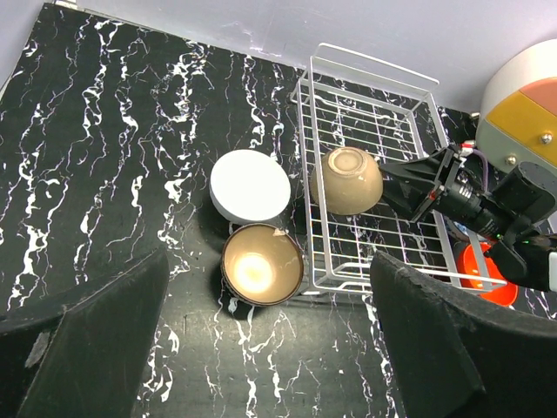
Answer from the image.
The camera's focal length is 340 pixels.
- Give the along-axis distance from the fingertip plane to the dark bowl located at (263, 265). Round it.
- 0.18 m
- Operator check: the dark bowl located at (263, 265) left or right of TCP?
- left
